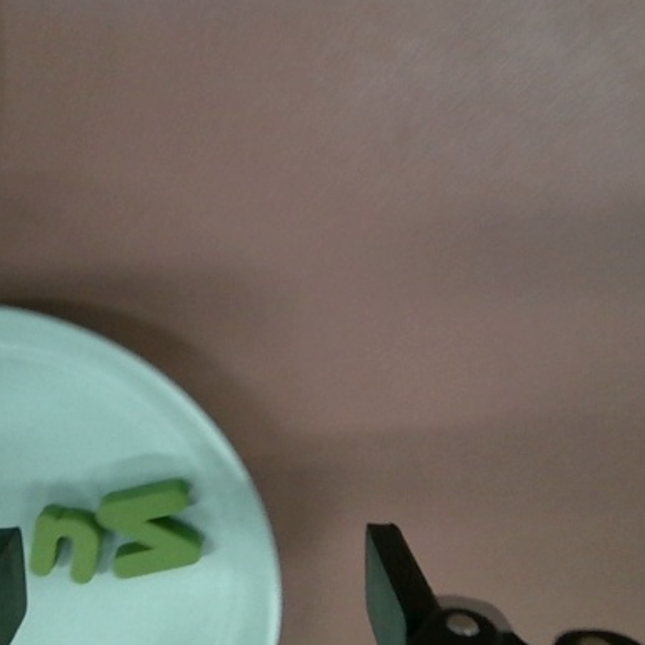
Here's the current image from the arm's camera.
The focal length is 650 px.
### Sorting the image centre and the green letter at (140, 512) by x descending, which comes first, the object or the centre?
the centre

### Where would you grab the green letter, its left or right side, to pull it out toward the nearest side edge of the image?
left

